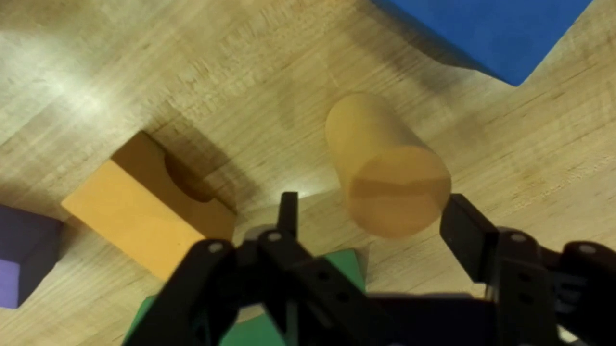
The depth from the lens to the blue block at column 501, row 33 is 0.139 m.
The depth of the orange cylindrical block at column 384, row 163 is 0.120 m.
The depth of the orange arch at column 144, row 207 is 0.168 m.
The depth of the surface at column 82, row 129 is 0.191 m.
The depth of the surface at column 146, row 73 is 0.179 m.
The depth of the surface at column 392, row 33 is 0.174 m.
